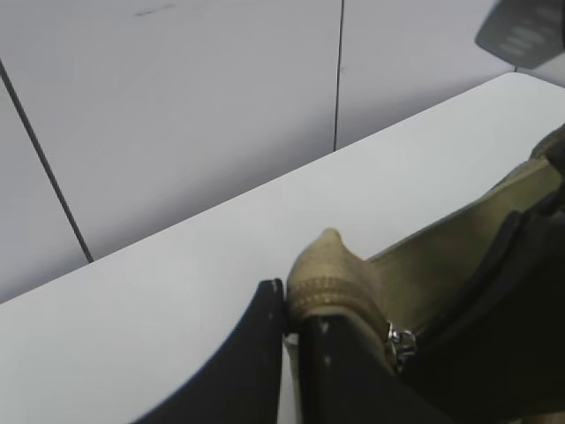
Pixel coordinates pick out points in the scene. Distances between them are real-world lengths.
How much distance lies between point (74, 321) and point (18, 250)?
10.4 cm

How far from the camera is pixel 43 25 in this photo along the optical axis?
0.371m

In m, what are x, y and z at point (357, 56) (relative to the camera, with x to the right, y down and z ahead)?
(0.103, -0.192, 0.596)

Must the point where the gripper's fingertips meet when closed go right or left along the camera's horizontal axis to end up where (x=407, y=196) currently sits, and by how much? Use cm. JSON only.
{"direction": "right", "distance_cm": 15.1}

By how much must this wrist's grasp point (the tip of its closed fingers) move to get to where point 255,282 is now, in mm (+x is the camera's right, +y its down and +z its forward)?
(-30, 55, 323)

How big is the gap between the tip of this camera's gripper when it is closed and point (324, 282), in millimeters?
19

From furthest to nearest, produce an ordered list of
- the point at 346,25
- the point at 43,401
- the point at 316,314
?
the point at 346,25, the point at 43,401, the point at 316,314

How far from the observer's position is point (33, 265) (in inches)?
18.51

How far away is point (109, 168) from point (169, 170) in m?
0.070

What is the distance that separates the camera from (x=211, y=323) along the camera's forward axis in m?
0.408

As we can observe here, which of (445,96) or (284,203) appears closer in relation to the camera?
(284,203)

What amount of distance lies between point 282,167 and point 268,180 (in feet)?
0.092

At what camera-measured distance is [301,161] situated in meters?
0.641

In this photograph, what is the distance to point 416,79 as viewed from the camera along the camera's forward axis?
68.4cm

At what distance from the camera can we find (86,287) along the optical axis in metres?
0.448

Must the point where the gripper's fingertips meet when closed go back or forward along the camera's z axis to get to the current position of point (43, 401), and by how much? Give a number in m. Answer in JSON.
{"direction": "forward", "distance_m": 0.238}

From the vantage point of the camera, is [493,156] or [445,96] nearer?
[493,156]

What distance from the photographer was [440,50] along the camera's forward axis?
679 millimetres

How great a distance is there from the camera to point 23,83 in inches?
15.13

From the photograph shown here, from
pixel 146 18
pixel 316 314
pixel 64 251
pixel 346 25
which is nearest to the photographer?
pixel 316 314

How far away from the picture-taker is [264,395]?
0.070m

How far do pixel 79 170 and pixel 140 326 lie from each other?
0.174m

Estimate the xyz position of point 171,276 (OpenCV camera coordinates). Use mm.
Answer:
(-116, 82, 454)

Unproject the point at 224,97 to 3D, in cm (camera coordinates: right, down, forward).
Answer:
(-6.8, -11.8, 51.1)

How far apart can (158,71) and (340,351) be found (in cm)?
42.3

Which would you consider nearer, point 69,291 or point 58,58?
point 58,58

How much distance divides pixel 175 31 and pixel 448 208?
35.9cm
